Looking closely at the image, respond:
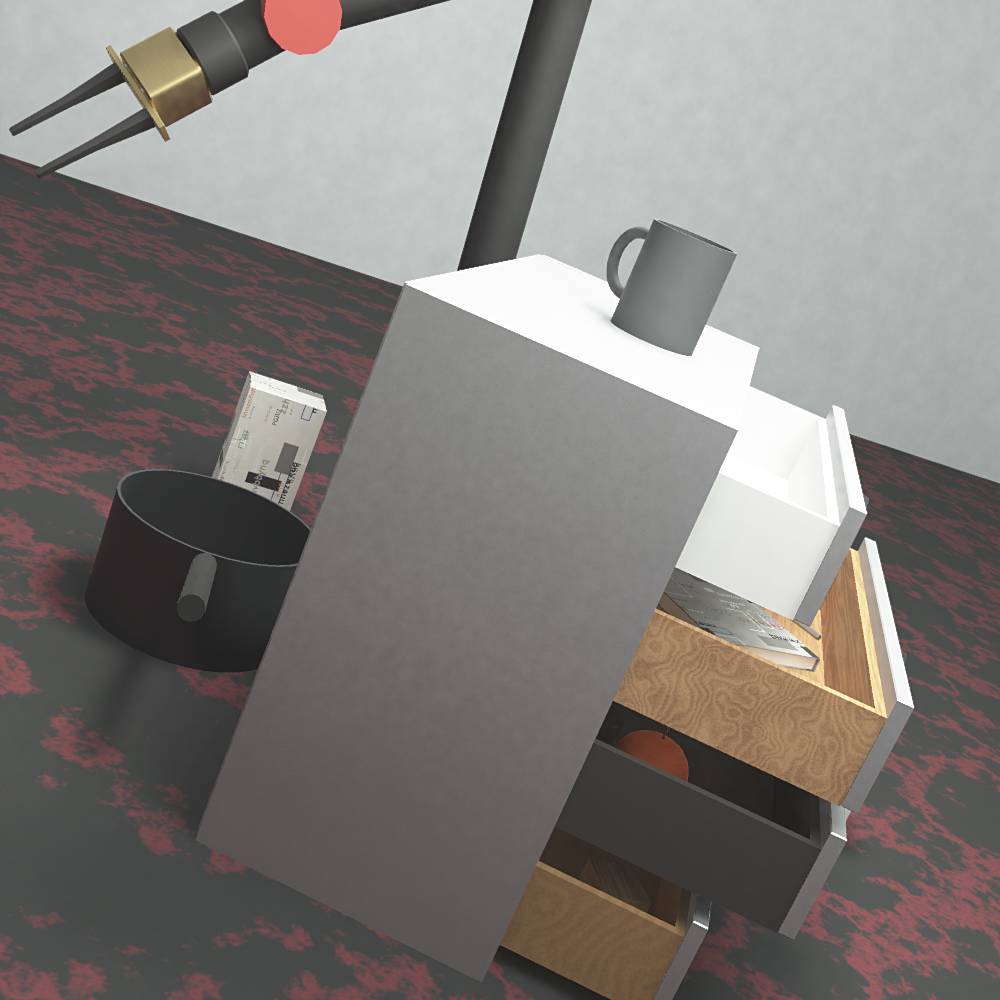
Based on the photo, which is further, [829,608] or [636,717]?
[829,608]

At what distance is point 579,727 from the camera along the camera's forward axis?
3.081 feet

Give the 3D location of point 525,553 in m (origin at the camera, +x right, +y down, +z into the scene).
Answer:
(0.017, 0.036, 0.921)

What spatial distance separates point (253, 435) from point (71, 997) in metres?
0.88

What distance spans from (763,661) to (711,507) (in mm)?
112

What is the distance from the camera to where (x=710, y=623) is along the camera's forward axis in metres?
1.15

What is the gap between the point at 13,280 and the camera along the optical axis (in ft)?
7.33

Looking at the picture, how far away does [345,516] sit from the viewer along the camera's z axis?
0.94m

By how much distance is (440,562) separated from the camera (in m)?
0.94

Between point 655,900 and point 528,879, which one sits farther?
point 655,900

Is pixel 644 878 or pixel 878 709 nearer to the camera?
pixel 878 709

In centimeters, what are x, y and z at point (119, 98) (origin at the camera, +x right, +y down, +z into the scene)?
(-89.1, -94.1, 322.0)

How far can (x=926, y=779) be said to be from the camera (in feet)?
5.69

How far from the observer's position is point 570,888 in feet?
3.27

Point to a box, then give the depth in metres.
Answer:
(271,438), 1.626 metres

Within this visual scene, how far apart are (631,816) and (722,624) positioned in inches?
9.47

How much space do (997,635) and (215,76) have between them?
1.89 metres

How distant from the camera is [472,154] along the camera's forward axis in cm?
355.4
